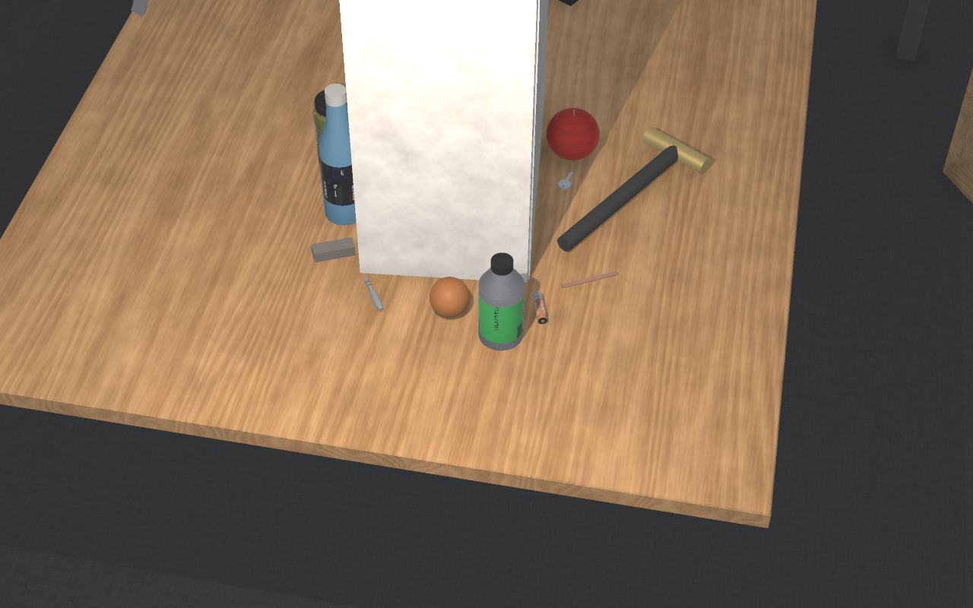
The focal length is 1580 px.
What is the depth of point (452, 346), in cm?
217.7
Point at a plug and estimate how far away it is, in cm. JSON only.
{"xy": [374, 296], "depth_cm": 222.7}
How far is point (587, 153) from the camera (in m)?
2.410
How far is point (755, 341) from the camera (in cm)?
218.6
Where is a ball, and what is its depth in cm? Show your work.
Location: (449, 296)
Opposite edges: (429, 297), (469, 297)
Size in pixels = 469 - 429 = 40 px
True size ~ 5.4 cm
Distance from the camera = focal length * true size / size in pixels = 1580 * 5.4 / 40 = 213.3 cm
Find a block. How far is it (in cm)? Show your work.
Location: (333, 249)
Opposite edges: (313, 253), (354, 246)
Size in pixels = sqrt((354 - 313)**2 + (253 - 246)**2) = 42 px
True size ~ 6.0 cm
Distance from the camera = focal length * true size / size in pixels = 1580 * 6.0 / 42 = 225.7 cm
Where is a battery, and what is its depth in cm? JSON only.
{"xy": [540, 308], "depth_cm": 220.7}
